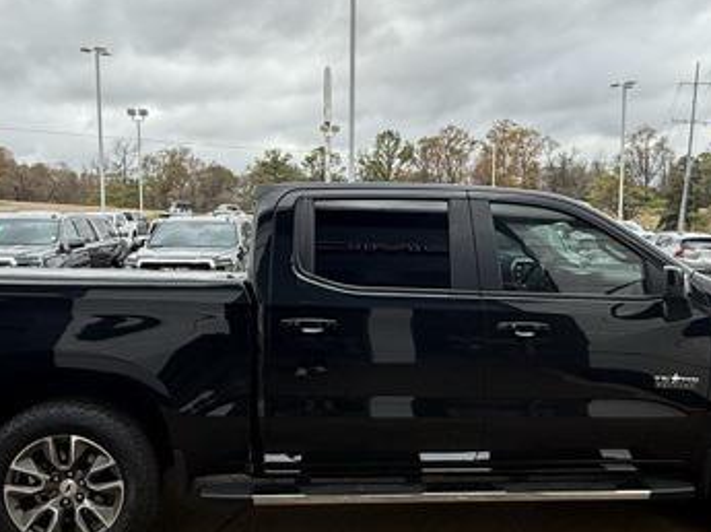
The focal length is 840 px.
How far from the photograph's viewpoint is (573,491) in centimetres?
418

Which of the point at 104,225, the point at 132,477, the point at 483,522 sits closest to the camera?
the point at 132,477

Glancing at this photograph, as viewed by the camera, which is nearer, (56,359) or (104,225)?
(56,359)

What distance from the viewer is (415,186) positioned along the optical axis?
4.53 metres

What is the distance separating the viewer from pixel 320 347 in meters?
4.14

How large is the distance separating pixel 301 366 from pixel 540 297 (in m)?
1.28

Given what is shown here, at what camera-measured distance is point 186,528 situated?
472cm

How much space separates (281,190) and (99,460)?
5.46 feet

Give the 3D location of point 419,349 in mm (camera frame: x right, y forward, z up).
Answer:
(321, 4182, -421)

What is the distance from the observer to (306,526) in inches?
186

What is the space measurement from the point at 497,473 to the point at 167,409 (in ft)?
5.60

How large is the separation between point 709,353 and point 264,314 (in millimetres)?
2324

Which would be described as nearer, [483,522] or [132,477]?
[132,477]

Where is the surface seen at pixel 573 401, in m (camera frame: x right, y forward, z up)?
(1.12, 4.26, -0.70)

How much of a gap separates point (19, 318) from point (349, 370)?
160cm

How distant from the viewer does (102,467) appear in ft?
13.4

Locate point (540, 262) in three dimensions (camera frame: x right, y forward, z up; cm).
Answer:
(98, 444, 1)

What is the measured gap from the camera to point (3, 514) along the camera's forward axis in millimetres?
4002

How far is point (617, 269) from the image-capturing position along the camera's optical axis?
4437 mm

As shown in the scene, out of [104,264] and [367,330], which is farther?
[104,264]

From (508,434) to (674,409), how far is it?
2.95 ft

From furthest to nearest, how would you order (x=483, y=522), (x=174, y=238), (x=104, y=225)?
1. (x=104, y=225)
2. (x=174, y=238)
3. (x=483, y=522)

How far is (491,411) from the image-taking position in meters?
4.23
